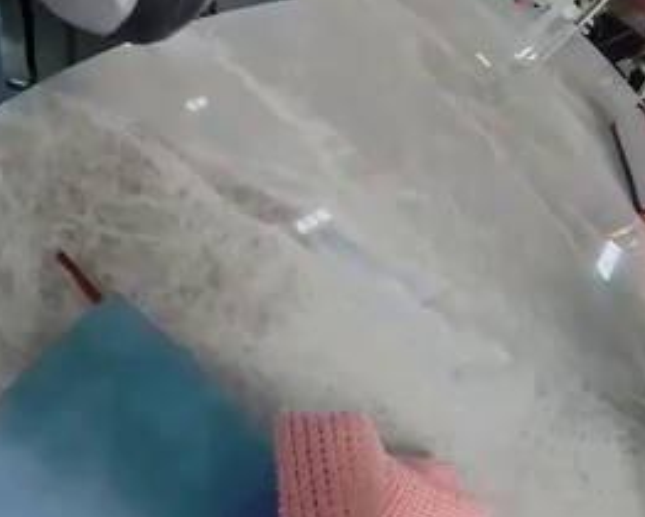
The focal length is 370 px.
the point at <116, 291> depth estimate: 12cm
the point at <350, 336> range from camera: 14cm
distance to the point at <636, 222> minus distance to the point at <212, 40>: 10cm
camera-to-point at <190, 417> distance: 10cm
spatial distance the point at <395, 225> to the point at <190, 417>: 12cm
